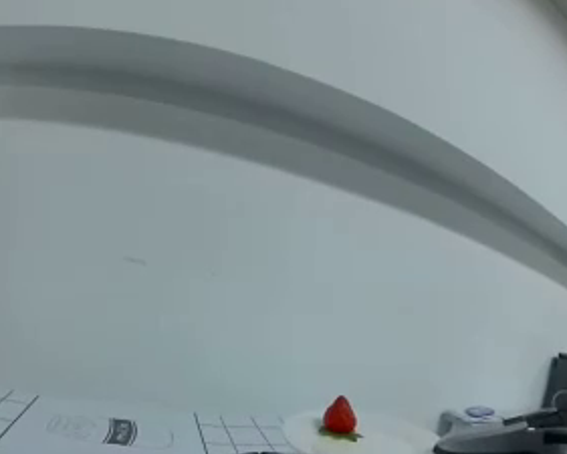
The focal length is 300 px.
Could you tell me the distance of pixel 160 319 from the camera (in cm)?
55.8

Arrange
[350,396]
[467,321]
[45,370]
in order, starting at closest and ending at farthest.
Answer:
[45,370]
[350,396]
[467,321]

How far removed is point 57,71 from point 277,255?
23.63 inches

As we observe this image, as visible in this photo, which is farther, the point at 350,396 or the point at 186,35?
the point at 350,396

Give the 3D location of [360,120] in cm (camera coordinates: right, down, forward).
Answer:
(15.9, -22.8, 64.9)

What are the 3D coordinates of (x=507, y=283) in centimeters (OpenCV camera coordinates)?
(72.6, 14.5, 86.2)

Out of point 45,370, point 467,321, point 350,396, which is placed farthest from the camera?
point 467,321

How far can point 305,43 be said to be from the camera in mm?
572

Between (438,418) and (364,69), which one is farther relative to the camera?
(438,418)

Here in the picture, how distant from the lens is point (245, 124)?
0.68m

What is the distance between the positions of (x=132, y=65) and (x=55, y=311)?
49.6cm

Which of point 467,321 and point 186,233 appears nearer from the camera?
point 186,233

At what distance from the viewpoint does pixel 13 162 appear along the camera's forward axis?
514mm

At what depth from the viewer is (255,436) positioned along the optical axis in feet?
1.51

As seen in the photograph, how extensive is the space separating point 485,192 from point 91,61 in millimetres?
982

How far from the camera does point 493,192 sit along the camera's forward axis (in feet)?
2.59

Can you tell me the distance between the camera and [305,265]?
26.27 inches

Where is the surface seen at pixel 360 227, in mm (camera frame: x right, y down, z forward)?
(181, -4, 723)

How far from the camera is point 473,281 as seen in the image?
813 millimetres

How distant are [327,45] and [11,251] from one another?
0.74 meters

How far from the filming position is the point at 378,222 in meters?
0.74

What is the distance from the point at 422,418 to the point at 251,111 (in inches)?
35.43

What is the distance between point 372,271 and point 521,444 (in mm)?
566
